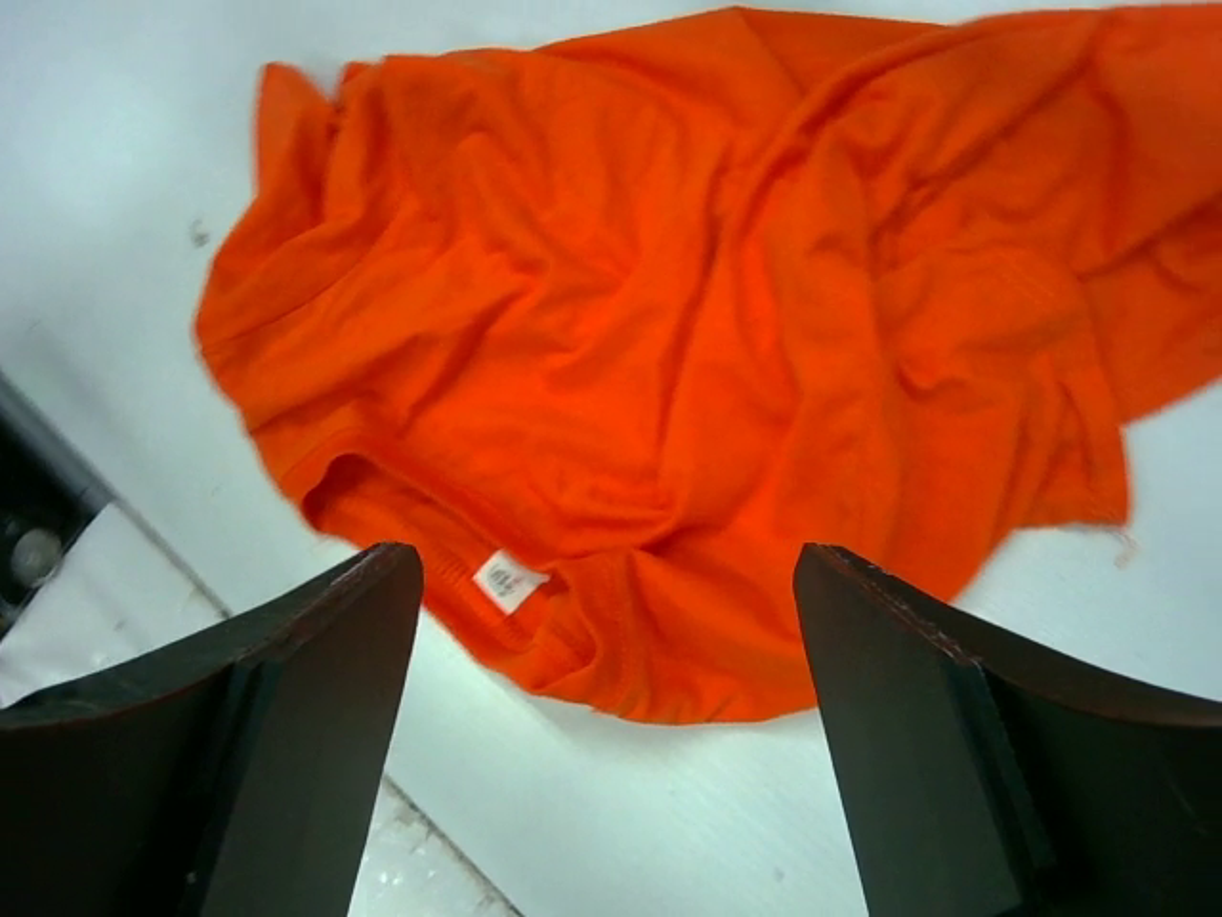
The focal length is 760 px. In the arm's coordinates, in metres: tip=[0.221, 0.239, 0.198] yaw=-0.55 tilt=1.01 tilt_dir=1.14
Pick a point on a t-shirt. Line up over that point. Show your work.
T-shirt: at (621, 316)
Spot straight below the gripper: (692, 564)
Gap right in the image: about -0.030 m
Gap up in the image: about 0.112 m
Image right, in the arm's axes = (cos(yaw), sin(yaw)) = (cos(-0.55), sin(-0.55)) = (0.853, -0.523)
Image up, in the arm's axes = (-sin(yaw), cos(yaw)) = (0.523, 0.853)
Move = gap right * image right + gap up * image up = -0.030 * (0.853, -0.523) + 0.112 * (0.523, 0.853) = (0.033, 0.111) m
New position = tip + move = (0.221, 0.239) + (0.033, 0.111) = (0.254, 0.350) m
Length of the move = sqrt(0.033^2 + 0.111^2) = 0.116 m
Lined up already (within 0.02 m)? 0.116 >= 0.02, so no
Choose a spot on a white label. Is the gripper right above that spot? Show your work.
White label: at (503, 577)
Spot straight below the gripper: (692, 564)
Gap right in the image: about -0.092 m
Gap up in the image: about -0.006 m
Image right, in the arm's axes = (cos(yaw), sin(yaw)) = (cos(-0.55), sin(-0.55)) = (0.853, -0.523)
Image up, in the arm's axes = (-sin(yaw), cos(yaw)) = (0.523, 0.853)
Move = gap right * image right + gap up * image up = -0.092 * (0.853, -0.523) + (-0.006) * (0.523, 0.853) = (-0.082, 0.043) m
New position = tip + move = (0.221, 0.239) + (-0.082, 0.043) = (0.139, 0.282) m
Length of the move = sqrt((-0.082)^2 + 0.043^2) = 0.093 m
Lined up (within 0.02 m)? 0.093 >= 0.02, so no
